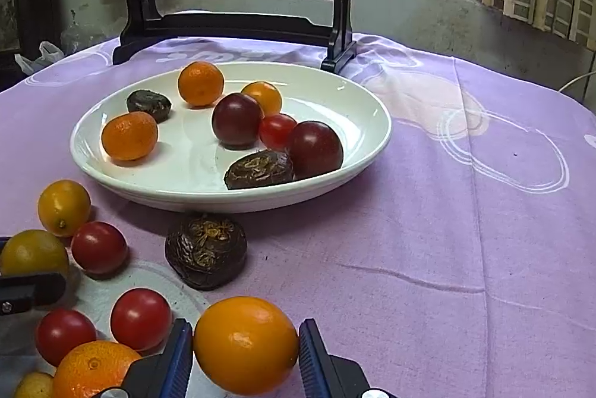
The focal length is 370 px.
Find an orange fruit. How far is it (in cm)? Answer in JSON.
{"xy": [246, 345], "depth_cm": 10.9}
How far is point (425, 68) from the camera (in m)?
0.420
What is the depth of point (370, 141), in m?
0.259
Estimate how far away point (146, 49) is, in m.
0.558
